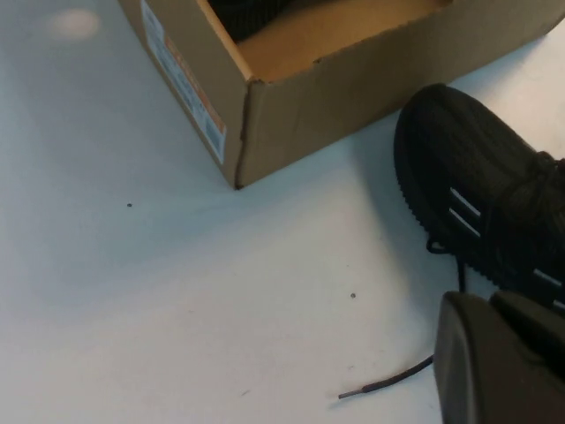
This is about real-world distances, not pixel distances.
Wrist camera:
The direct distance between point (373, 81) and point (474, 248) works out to 13 cm.
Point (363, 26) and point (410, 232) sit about 18 cm from each other.
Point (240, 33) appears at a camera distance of 40 cm.
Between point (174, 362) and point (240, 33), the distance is 24 cm.
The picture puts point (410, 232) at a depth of 38 cm.
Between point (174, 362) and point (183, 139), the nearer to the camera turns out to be point (174, 362).
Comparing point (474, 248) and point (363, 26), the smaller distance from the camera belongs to point (474, 248).
